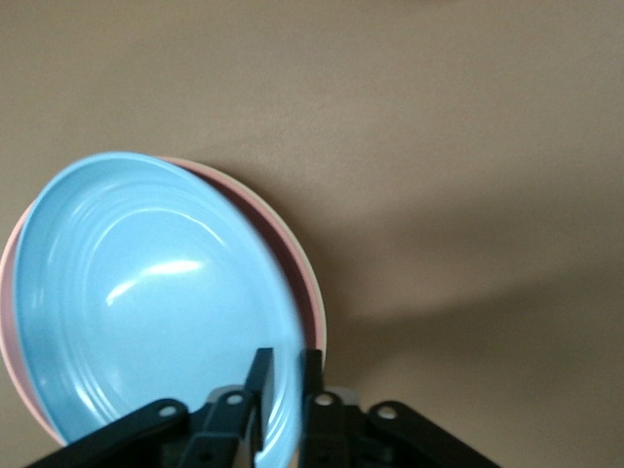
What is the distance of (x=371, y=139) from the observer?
0.704 ft

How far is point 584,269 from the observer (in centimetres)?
20.3

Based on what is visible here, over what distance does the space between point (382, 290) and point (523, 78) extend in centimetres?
13.7

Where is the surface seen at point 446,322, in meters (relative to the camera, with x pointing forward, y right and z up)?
(0.219, 0.077, -0.051)

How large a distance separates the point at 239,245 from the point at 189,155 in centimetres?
9.4

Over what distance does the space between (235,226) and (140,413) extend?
83 mm

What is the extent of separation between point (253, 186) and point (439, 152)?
0.359 feet

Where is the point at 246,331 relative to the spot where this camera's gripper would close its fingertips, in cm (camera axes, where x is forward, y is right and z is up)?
(1.7, -2.2, 1.4)

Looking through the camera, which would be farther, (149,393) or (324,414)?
(149,393)

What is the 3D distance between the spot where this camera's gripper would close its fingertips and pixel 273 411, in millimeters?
42

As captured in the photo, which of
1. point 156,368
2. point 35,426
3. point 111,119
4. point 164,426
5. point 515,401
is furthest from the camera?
point 35,426

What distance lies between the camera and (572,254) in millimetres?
203

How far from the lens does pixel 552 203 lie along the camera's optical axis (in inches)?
7.93

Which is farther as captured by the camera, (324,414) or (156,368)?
(156,368)

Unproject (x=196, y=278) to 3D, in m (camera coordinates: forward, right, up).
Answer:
(0.185, -0.058, -0.021)

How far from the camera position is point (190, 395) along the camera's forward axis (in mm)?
195

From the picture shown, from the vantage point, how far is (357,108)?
0.214 metres

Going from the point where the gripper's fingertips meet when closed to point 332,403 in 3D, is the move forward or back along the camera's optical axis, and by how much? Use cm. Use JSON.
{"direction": "back", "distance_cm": 4.7}

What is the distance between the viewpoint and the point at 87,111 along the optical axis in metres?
0.244

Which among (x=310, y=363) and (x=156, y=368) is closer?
(x=310, y=363)

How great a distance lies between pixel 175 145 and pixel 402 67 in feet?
0.469

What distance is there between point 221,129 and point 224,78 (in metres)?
0.030

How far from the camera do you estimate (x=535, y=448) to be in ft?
0.720

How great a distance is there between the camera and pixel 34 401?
201mm

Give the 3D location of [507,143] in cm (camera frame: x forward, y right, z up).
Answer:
(20.2, 10.4, 4.9)

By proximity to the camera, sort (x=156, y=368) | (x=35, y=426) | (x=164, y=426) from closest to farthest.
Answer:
(x=164, y=426)
(x=156, y=368)
(x=35, y=426)

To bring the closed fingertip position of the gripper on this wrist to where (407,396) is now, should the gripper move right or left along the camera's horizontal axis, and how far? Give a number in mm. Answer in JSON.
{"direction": "right", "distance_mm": 67}
